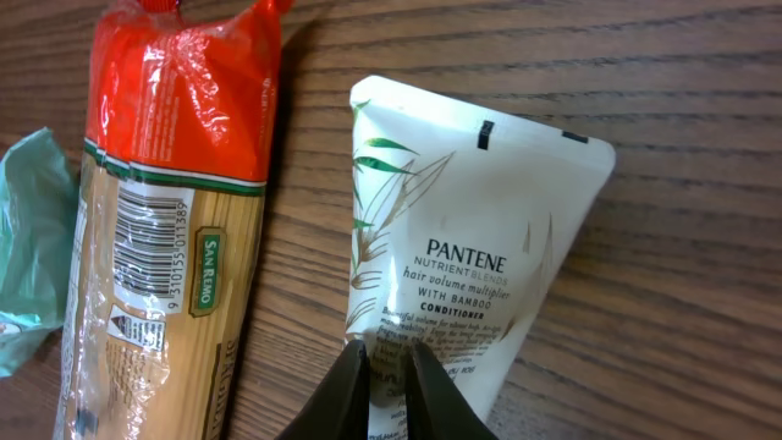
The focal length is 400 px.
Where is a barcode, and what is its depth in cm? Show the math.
Location: (150, 232)
Endpoints: (115, 244), (186, 249)
Size in the image = sqrt((186 - 115)^2 + (249 - 244)^2) = 71 px
Actual size ≈ 2.5 cm
Depth = focal length * actual size / size in the image = 400 * 2.5 / 71 = 14.1 cm
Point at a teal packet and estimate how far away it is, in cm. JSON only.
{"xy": [39, 188], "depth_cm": 15.9}
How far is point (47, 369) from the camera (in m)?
0.226
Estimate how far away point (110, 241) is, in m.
0.137
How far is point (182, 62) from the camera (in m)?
0.122
